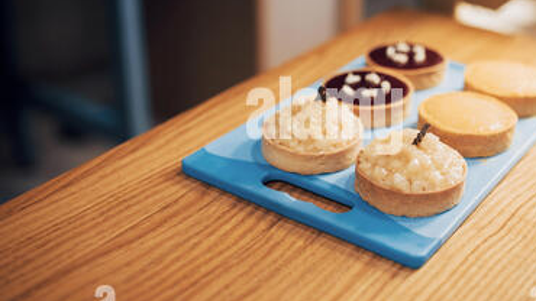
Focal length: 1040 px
(1) Let me know the depth of the cream filled pastry near [312, 136]. Give it in inches. A rough figure will do. Leave out the unit.
Solution: 33
(2) Work out how far the cream filled pastry near [312, 136] is from the blue plastic cutting board near [362, 217]. Give it in inches. A rough figure will do. Leave out the unit.
Solution: 3
(3) Do you know how wide the cream filled pastry near [312, 136] is? Give it in inches. A rough figure will do. Leave out the unit.
Solution: 3
